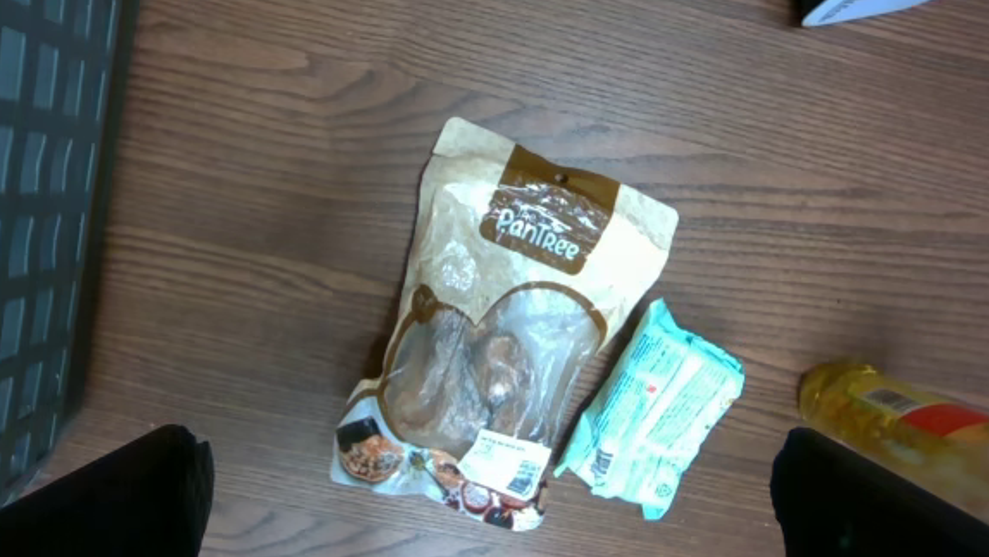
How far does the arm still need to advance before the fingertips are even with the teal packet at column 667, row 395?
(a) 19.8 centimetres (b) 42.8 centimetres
a

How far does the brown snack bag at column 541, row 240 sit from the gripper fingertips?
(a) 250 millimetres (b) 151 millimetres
a

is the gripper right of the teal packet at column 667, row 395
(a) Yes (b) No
b

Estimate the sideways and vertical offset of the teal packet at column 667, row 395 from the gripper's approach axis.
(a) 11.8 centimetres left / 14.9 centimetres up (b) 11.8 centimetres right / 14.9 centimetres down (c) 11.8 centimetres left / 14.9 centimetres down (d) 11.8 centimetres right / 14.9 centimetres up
b

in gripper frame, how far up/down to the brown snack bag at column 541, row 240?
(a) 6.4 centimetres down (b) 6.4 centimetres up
a

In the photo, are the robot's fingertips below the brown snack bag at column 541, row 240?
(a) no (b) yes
b

